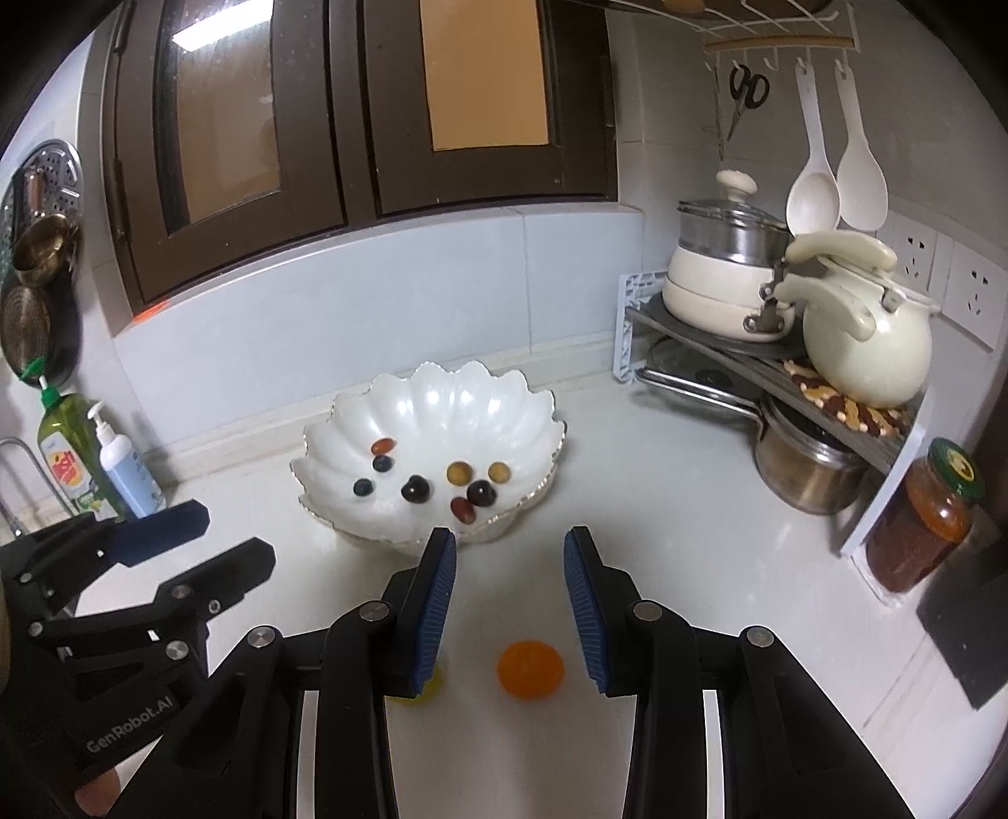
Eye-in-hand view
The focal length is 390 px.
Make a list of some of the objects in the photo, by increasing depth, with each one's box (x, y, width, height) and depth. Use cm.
1. orange fruit: [496, 640, 68, 59]; 22.3 cm
2. stainless steel saucepan: [636, 341, 231, 174]; 30.6 cm
3. white pot: [663, 171, 130, 171]; 34.4 cm
4. blueberry: [401, 474, 30, 29]; 37.5 cm
5. yellow fruit: [447, 461, 26, 25]; 39.2 cm
6. yellow fruit: [488, 462, 24, 22]; 39.2 cm
7. white scalloped bowl: [291, 361, 275, 194]; 42.6 cm

